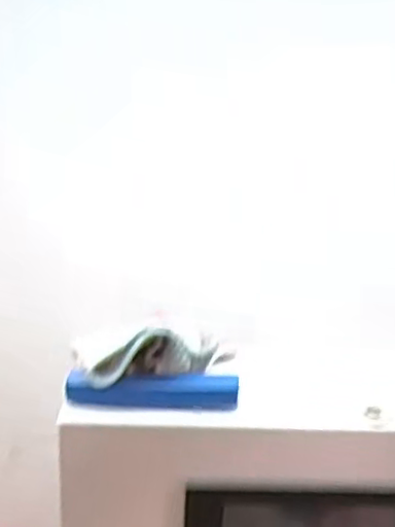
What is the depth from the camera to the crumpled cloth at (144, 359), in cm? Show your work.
Opposite edges: (76, 365), (219, 342)
Real span parallel to the image plane ≈ 7.7 cm
Apparent span = sqrt((219 - 76)^2 + (365 - 342)^2) = 145 px
Focal length ≈ 650 px
Depth = focal length * real span / apparent span = 650 * 7.7 / 145 = 34.5 cm
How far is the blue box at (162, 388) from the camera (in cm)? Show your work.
Opposite edges: (65, 387), (238, 393)
Real span parallel to the image plane ≈ 9.3 cm
Apparent span = sqrt((238 - 65)^2 + (393 - 387)^2) = 173 px
Depth = focal length * real span / apparent span = 650 * 9.3 / 173 = 34.9 cm
